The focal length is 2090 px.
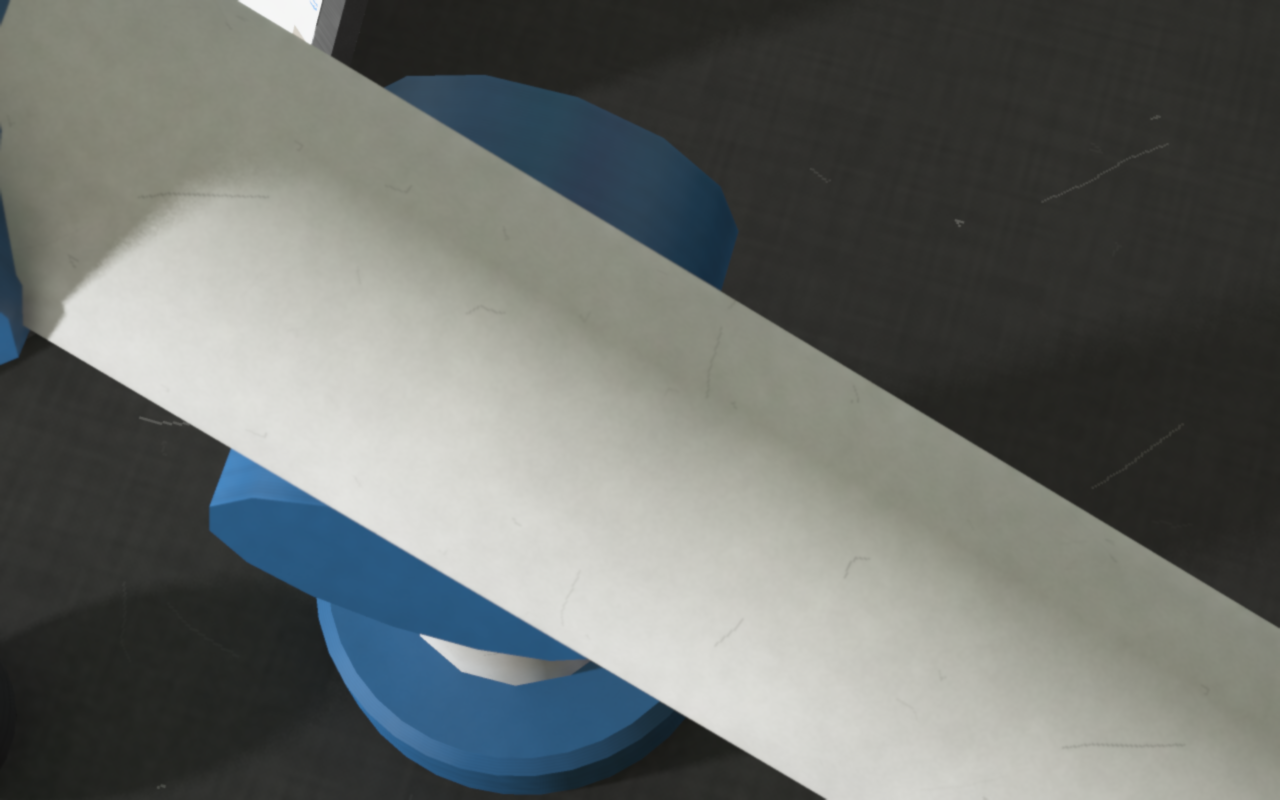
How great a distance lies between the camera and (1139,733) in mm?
336

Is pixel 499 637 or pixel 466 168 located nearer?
pixel 466 168

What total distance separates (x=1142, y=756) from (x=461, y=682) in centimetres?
25.7

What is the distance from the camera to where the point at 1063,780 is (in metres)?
0.336

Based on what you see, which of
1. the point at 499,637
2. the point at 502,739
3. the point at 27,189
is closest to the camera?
the point at 27,189

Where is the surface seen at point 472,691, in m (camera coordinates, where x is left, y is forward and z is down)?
(0.045, 0.556, 0.078)

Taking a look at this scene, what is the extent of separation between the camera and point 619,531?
0.332 metres

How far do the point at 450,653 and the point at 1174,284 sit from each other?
251 millimetres

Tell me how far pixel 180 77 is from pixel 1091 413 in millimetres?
360

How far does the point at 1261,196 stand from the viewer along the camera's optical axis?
2.115ft

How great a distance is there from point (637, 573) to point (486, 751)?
230 millimetres

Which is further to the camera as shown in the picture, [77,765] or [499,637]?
[77,765]

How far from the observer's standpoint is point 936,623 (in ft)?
1.092

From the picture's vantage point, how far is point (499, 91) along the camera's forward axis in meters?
0.415

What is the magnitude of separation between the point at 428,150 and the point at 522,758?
0.248 m

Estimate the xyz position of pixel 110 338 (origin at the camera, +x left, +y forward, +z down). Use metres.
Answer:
(0.085, 0.337, -0.010)

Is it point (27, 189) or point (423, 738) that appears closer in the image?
point (27, 189)

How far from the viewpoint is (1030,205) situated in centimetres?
64.4

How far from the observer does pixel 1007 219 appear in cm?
64.3

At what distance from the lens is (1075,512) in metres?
0.360

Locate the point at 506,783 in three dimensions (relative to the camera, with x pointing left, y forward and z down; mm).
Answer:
(36, 563, 103)

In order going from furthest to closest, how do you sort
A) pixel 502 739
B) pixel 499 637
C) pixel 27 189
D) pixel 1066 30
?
1. pixel 1066 30
2. pixel 502 739
3. pixel 499 637
4. pixel 27 189

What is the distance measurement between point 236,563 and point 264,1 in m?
0.166
